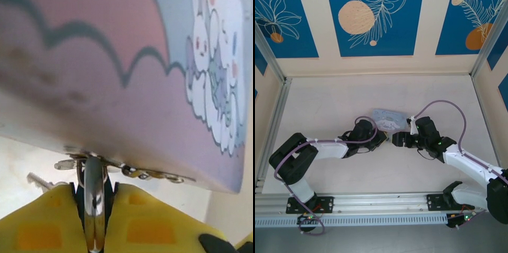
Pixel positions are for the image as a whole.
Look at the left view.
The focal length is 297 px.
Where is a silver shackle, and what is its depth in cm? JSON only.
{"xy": [92, 203], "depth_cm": 7.2}
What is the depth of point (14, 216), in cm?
7.3
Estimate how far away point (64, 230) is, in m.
0.068
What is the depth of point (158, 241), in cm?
7.0
